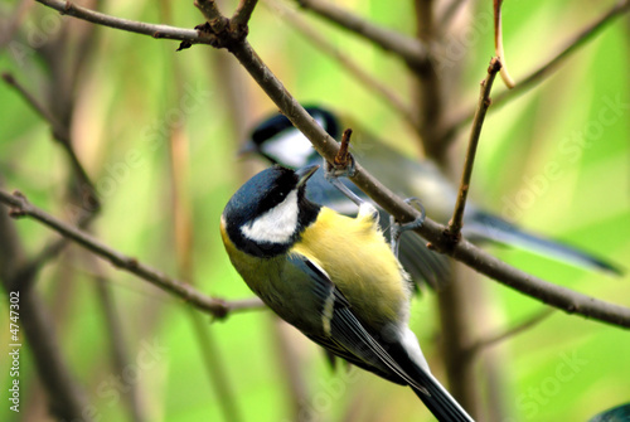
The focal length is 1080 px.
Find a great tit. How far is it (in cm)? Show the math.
Position in the image: (405, 183)
Edge pixels: (253, 130), (620, 273)
Size in the image = sqrt((620 - 253)**2 + (273 - 130)**2) = 394 px
Physical size ~ 13.0 cm
Depth = focal length * physical size / size in the image = 1080 * 13.0 / 394 = 35.6 cm
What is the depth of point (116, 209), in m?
0.373
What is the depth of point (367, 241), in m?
0.289
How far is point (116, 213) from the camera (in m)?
0.372
